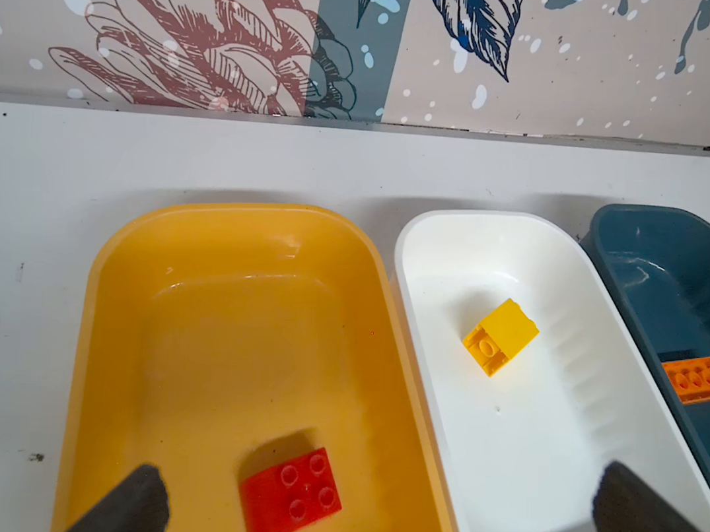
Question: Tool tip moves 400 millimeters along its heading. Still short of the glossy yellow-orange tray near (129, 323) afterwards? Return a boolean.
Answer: False

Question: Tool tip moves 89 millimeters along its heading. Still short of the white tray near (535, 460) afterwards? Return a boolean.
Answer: True

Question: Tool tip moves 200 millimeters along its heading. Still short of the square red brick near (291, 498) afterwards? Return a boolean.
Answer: False

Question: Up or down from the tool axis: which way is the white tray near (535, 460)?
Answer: Down

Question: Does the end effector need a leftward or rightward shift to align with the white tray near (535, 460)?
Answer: Right

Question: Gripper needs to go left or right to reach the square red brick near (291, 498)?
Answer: Left

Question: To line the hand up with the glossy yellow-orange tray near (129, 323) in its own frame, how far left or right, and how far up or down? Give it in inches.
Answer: Left 5.9 inches, down 3.1 inches

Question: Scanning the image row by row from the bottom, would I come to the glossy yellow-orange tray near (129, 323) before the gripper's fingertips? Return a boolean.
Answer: False

